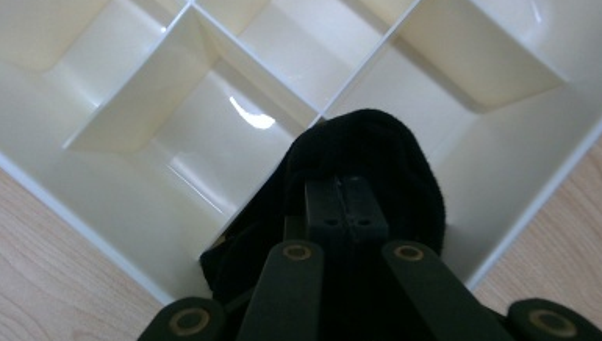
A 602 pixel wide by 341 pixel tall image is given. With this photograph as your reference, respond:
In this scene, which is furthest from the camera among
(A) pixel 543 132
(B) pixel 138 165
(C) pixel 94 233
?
(B) pixel 138 165

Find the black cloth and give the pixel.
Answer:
(380,146)

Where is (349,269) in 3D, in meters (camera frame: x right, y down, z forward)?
(0.011, 0.023, 0.077)

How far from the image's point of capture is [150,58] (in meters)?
0.11

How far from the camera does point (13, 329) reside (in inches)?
6.21

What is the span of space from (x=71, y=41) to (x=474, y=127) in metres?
0.19

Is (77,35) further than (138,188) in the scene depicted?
Yes

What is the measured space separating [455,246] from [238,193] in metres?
0.10

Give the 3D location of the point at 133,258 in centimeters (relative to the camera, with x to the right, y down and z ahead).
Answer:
(-4.2, 2.2, 8.5)

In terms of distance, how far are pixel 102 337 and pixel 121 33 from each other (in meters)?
0.14

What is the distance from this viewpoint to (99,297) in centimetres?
15.9

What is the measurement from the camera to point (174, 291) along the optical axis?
0.09 m

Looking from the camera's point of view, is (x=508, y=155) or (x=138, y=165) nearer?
(x=508, y=155)

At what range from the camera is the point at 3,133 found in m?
0.09

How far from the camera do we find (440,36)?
0.461 feet

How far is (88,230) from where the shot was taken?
83mm

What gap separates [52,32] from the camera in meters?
0.15

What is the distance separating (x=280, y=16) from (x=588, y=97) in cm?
12.4
